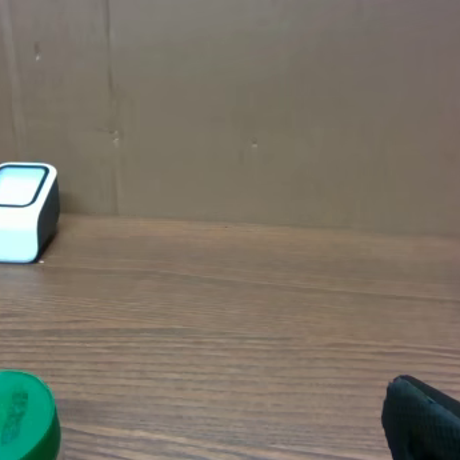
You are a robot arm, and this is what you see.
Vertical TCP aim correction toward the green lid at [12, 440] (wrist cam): Down
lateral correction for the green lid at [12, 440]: Left
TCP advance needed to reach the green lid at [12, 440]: 7.0 cm
